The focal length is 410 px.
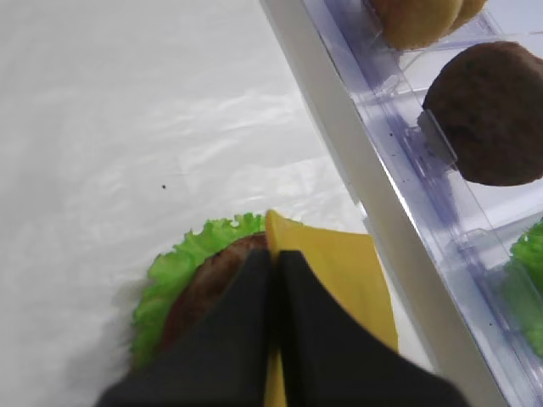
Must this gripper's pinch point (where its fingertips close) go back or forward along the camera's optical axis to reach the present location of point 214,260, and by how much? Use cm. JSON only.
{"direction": "forward", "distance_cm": 4.9}

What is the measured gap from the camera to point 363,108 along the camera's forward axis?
0.30 metres

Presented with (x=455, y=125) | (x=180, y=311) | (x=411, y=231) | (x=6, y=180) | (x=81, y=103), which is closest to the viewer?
(x=180, y=311)

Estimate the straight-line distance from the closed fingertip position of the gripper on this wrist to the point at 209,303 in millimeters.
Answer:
49

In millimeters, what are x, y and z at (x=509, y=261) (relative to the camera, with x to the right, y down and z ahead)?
(154, 51, 273)

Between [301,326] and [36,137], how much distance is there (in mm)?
184

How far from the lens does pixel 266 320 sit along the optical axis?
0.312ft

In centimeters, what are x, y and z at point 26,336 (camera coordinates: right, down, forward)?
(-10.0, 6.2, 17.1)

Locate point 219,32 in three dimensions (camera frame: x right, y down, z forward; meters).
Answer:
(-0.035, -0.101, 0.277)

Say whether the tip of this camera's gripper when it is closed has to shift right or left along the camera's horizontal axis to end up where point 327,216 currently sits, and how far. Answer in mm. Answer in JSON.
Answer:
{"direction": "right", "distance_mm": 32}

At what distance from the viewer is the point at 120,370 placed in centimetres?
17.8

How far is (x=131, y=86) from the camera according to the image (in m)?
0.24

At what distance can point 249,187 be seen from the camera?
0.24 m

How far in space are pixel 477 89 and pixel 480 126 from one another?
2.3 cm

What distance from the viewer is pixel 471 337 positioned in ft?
0.75

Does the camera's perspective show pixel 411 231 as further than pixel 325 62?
No

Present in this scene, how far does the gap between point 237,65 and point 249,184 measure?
8.5cm

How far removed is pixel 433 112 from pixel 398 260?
109mm

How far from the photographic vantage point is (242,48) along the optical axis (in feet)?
0.91

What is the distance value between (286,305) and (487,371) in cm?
19.4

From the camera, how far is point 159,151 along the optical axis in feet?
0.74

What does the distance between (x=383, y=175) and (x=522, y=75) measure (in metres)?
0.09

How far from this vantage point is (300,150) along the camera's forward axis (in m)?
0.26

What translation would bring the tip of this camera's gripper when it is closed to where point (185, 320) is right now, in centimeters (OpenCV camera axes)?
(-3.4, 2.4, 3.7)

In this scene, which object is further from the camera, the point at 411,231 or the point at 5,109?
the point at 411,231

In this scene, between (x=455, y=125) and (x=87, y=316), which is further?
(x=455, y=125)

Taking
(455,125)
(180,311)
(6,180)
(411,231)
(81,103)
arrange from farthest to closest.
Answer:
(455,125) → (411,231) → (81,103) → (6,180) → (180,311)
